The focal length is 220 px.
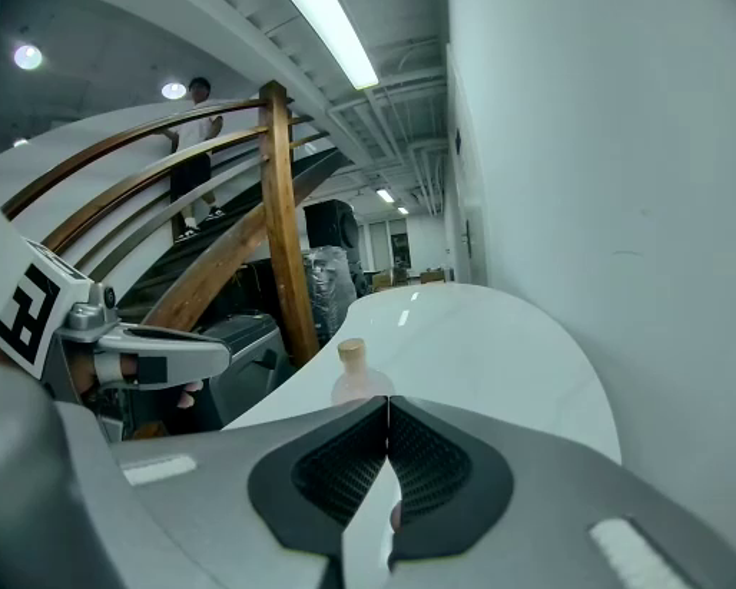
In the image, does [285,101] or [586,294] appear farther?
[285,101]

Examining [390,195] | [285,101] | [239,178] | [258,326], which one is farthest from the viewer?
[390,195]

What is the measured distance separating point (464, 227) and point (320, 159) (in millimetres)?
1646

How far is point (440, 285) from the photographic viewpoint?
93.6 centimetres

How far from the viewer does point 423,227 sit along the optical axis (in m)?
3.582

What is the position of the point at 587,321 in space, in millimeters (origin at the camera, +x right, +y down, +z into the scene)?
(365, 47, 258)

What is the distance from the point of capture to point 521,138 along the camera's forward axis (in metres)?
0.399

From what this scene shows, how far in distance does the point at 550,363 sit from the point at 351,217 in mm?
2796

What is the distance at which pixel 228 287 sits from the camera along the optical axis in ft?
4.994

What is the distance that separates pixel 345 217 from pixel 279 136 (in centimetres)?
144.7

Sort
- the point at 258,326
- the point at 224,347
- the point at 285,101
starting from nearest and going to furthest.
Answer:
the point at 224,347 < the point at 258,326 < the point at 285,101

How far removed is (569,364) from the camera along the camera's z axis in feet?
0.768

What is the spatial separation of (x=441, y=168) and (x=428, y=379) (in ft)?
10.867

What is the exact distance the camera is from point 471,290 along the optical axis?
2.506 ft

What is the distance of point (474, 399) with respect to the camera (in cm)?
24.2

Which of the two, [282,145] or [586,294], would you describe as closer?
[586,294]

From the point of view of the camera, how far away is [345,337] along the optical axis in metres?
0.530

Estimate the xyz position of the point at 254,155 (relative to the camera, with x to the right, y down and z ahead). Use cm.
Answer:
(-160.0, -189.0, 255.6)

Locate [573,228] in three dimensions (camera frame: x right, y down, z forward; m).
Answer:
(0.361, -0.119, 0.280)

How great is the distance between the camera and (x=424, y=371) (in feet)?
1.086

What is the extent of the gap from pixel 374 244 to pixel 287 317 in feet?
9.079

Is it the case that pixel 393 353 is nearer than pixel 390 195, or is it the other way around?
pixel 393 353

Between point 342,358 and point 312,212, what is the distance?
261.1cm
